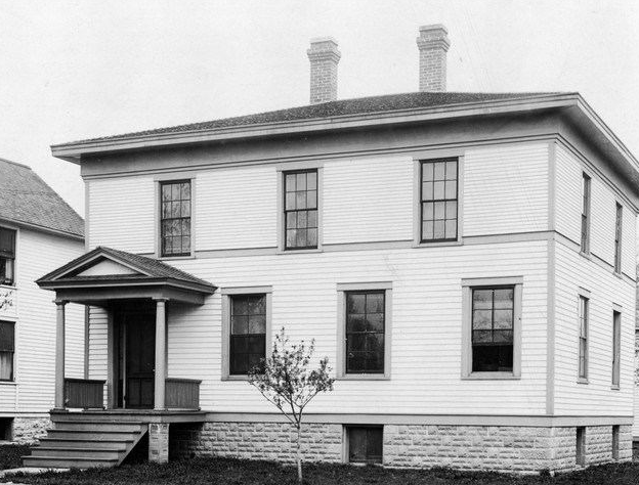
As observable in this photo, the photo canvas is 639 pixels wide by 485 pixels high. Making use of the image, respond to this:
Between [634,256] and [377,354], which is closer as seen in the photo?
[377,354]

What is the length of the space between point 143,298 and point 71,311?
14213 mm

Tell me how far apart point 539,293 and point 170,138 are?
8.81 metres

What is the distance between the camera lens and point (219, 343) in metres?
22.8

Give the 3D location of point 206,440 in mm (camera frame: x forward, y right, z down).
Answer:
(22792, -2452, 4296)

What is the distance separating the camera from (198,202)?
77.0 feet

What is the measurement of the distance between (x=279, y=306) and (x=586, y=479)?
725 centimetres

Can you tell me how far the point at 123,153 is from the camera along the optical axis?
79.4 feet

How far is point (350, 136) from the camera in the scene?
72.4ft

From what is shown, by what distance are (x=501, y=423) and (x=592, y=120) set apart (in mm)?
6329

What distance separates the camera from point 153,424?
2115 cm

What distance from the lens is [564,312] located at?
20863mm

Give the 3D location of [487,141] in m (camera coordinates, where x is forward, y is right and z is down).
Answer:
(20.80, 3.35, -2.01)

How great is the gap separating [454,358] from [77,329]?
18.3m

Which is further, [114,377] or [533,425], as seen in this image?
[114,377]

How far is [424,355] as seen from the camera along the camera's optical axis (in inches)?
828

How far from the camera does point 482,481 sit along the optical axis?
1853cm

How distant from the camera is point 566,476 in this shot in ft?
66.2

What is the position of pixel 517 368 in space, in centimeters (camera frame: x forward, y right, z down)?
(2022, 384, 245)

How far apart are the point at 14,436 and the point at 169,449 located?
10.4m
